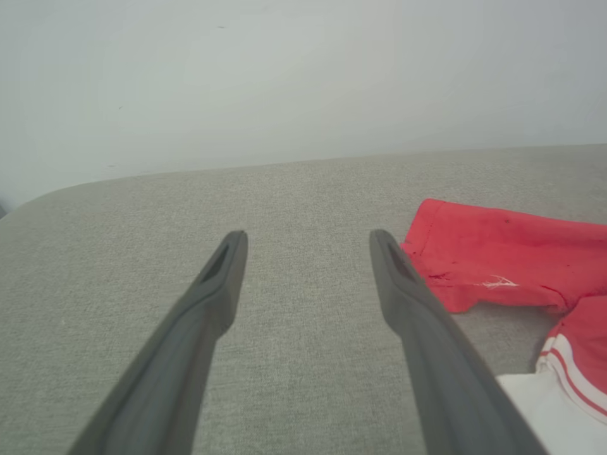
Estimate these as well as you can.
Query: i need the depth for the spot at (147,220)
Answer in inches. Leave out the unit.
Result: 12.9
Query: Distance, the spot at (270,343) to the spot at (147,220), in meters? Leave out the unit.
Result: 0.205
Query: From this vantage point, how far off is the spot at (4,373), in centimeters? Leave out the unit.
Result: 20.1
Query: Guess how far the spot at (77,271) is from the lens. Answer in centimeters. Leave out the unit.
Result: 27.3
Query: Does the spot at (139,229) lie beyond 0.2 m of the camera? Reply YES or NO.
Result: YES
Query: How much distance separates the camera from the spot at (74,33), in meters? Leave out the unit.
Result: 0.483
